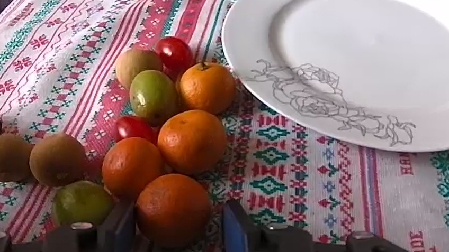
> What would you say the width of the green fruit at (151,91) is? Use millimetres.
26 mm
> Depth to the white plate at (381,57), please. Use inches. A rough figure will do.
9 in
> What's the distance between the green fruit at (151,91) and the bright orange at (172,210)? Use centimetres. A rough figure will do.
8 cm
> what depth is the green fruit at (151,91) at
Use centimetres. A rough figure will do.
21 cm
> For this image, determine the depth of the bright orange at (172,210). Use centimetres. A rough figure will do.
15 cm
